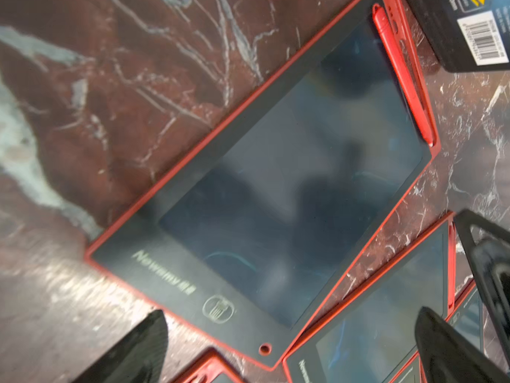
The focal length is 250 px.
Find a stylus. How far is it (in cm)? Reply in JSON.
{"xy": [382, 24], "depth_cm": 16.1}
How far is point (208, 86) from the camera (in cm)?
12.1
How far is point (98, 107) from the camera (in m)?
0.10
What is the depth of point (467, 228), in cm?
22.5
